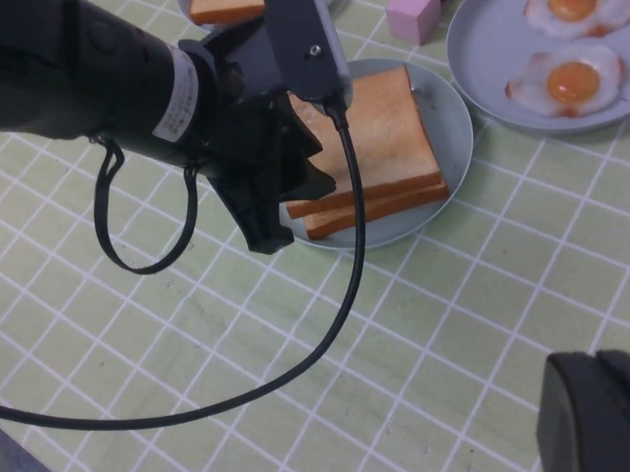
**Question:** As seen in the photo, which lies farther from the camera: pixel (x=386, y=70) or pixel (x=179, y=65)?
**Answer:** Pixel (x=386, y=70).

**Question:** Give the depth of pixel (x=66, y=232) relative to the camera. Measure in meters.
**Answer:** 0.577 m.

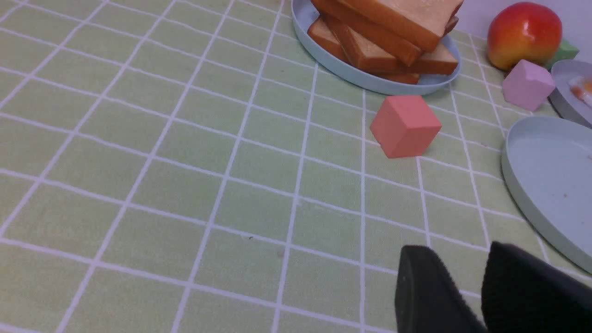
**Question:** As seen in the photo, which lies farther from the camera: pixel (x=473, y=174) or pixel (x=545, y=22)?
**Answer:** Pixel (x=545, y=22).

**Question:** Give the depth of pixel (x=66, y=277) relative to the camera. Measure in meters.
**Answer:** 0.199 m.

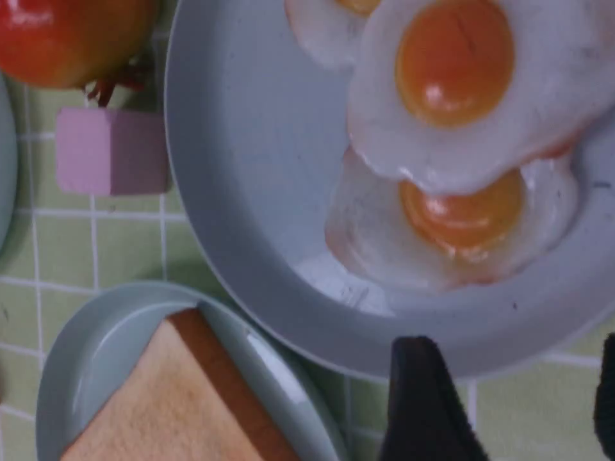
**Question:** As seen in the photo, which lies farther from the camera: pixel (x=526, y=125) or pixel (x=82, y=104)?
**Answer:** Pixel (x=82, y=104).

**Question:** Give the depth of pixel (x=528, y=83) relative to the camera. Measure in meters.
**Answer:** 0.177 m.

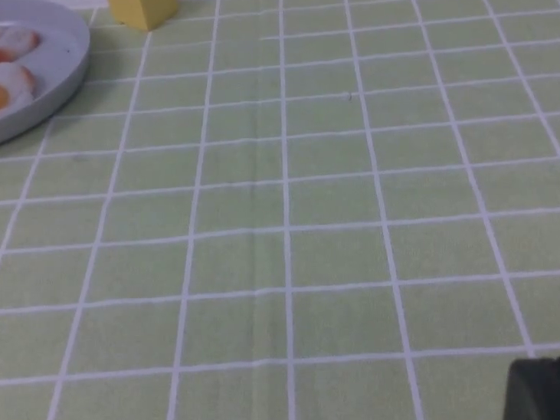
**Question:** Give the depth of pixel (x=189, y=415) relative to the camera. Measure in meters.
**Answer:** 0.266 m.

